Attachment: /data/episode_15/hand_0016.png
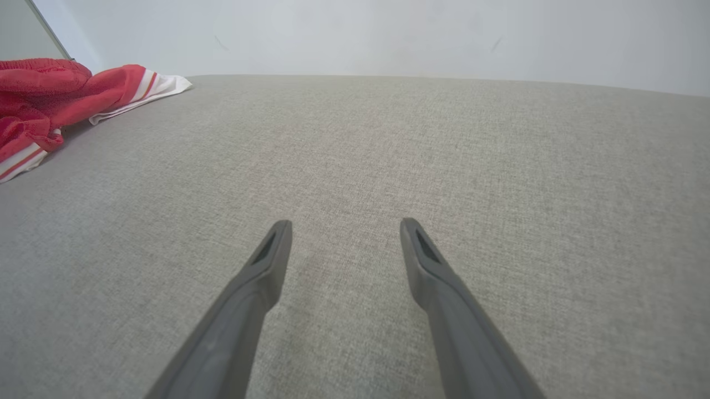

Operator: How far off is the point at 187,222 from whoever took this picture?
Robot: 160 millimeters
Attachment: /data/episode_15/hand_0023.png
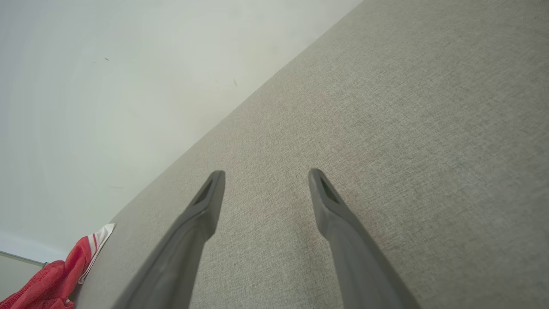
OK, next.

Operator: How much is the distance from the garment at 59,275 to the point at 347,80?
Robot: 624 millimeters
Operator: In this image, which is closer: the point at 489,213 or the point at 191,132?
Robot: the point at 489,213
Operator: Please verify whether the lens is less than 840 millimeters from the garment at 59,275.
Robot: yes
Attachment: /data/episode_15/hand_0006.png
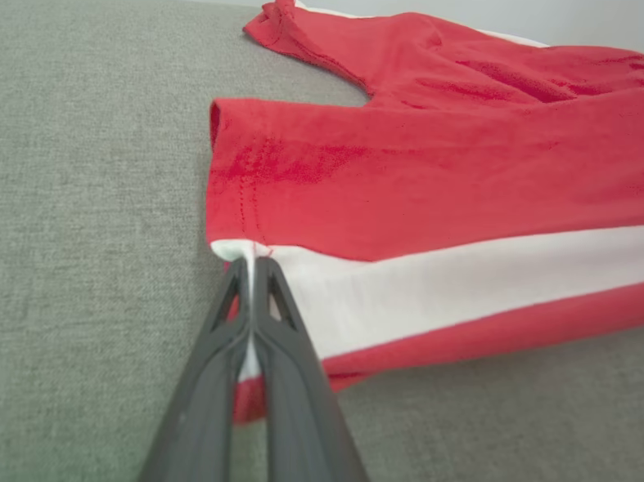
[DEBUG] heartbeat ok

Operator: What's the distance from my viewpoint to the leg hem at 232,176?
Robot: 152 millimeters
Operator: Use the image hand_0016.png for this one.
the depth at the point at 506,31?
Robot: 383 millimeters
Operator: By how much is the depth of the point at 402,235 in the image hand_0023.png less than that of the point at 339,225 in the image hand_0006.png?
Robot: 32 millimeters
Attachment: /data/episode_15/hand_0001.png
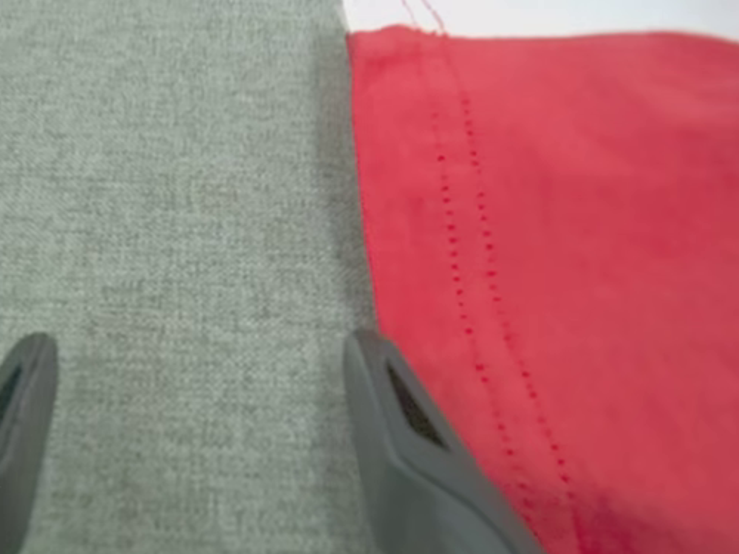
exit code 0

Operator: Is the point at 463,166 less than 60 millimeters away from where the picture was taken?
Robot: no
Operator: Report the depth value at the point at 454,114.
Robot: 139 millimeters
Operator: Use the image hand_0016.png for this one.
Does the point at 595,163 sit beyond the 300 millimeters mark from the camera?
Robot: no
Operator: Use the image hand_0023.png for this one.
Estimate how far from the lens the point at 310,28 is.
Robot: 482 millimeters
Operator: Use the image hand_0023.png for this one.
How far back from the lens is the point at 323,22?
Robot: 476 millimeters
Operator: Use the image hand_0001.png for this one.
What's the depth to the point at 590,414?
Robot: 111 millimeters
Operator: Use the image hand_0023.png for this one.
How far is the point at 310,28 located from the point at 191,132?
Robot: 419 millimeters
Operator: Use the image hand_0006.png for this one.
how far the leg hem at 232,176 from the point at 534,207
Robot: 129 millimeters
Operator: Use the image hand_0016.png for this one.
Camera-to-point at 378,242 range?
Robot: 129 millimeters
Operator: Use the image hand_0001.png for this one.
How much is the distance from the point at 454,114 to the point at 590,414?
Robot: 59 millimeters
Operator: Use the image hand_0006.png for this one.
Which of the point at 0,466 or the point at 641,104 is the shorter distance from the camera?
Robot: the point at 0,466
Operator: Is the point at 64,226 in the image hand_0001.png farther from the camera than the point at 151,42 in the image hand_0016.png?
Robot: no
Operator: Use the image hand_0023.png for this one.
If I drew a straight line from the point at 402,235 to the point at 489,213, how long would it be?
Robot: 42 millimeters
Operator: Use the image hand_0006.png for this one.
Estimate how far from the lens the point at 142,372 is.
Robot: 102 millimeters
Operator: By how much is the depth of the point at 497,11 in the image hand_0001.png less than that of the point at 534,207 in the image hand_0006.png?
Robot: 33 millimeters
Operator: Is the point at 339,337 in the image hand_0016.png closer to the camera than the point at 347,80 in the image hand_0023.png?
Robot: yes
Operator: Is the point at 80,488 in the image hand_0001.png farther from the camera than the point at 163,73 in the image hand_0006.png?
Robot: no
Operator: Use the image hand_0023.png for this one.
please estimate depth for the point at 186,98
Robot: 562 millimeters
